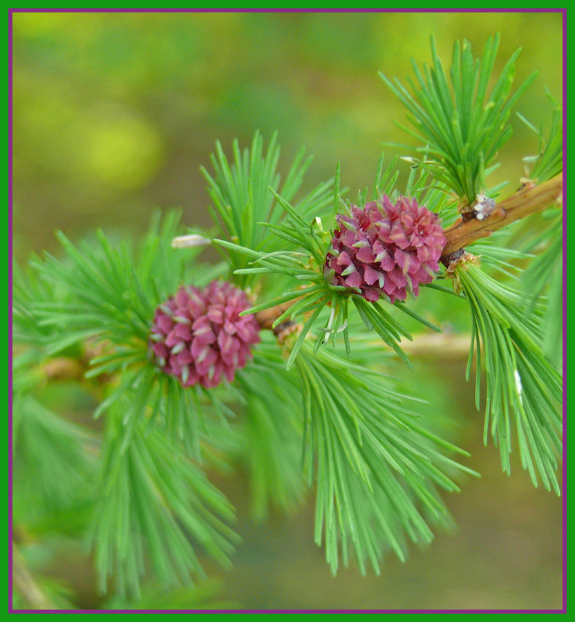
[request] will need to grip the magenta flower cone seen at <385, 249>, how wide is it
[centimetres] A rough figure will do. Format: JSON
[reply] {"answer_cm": 1}
